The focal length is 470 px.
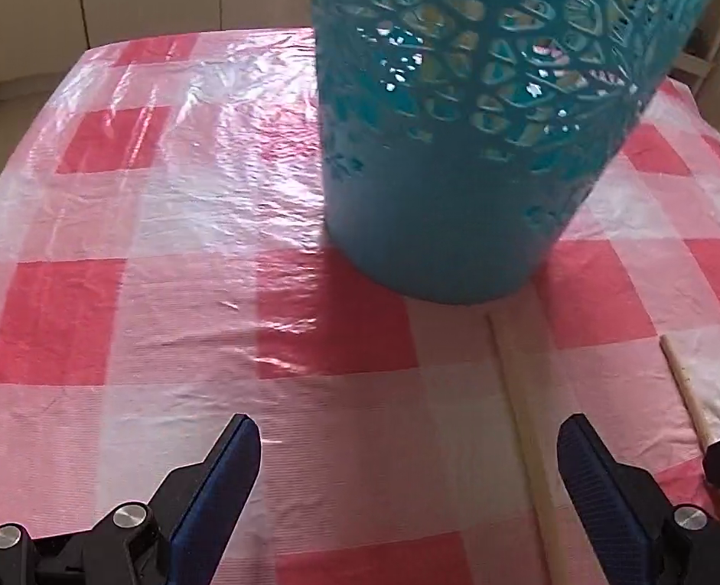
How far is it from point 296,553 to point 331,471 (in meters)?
0.028

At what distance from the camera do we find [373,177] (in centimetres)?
14.0

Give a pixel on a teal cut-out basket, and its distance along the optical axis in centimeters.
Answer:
[487, 53], 9.2 centimeters

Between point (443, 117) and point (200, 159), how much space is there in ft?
0.475

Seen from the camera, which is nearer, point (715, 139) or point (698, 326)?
point (698, 326)

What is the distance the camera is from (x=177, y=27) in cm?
94.3

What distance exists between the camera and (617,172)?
0.244 meters

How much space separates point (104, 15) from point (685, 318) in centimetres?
125.9

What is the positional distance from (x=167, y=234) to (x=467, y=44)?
0.465ft

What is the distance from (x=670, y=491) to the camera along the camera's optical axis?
13.1 cm

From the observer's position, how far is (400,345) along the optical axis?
6.45 inches

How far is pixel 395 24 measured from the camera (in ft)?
0.319

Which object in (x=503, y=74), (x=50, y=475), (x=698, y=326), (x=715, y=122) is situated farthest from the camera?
(x=715, y=122)

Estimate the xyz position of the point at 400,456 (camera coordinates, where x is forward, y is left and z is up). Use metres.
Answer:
(0.138, -0.012, -0.050)

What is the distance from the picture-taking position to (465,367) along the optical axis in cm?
16.0

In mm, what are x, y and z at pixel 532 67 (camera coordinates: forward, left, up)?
(92, -38, 51)

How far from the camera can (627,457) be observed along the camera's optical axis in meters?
0.140

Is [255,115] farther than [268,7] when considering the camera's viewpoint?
No
